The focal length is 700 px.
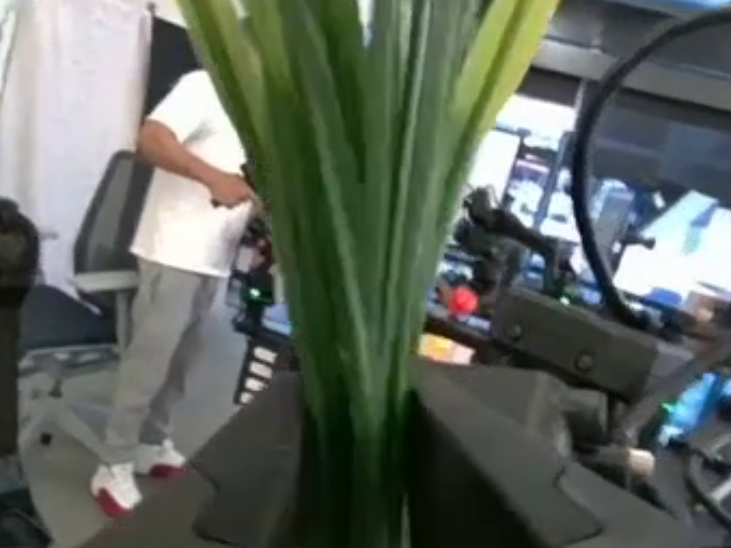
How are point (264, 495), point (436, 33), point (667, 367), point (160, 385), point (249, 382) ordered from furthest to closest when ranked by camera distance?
1. point (160, 385)
2. point (249, 382)
3. point (667, 367)
4. point (436, 33)
5. point (264, 495)

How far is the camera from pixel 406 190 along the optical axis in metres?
0.089

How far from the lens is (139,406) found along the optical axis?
2319 millimetres

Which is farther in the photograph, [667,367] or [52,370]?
[52,370]

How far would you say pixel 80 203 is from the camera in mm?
3172

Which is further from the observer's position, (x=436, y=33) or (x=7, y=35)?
(x=7, y=35)

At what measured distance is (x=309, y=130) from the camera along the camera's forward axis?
87 mm

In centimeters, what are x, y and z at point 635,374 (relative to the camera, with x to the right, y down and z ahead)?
(7.9, 3.0, 21.4)

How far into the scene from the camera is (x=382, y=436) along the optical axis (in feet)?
0.311

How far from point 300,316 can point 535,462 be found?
0.112 ft

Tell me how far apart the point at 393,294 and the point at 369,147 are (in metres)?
0.019

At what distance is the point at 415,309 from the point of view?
0.310 ft

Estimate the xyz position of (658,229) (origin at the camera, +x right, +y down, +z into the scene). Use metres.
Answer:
(1.780, -0.268, 4.457)

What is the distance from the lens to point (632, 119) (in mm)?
4485

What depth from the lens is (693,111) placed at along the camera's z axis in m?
4.423

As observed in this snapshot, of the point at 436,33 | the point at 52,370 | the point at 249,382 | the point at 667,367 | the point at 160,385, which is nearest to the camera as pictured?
the point at 436,33

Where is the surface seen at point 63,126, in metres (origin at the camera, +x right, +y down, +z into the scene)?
(-1.337, -0.654, 3.004)

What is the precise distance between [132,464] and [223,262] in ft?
2.643

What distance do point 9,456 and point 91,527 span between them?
5.674 ft

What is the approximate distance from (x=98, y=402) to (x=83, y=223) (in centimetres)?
85.9

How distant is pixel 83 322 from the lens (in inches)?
96.94

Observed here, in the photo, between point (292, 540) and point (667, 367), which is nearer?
point (292, 540)

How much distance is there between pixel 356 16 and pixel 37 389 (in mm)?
2885
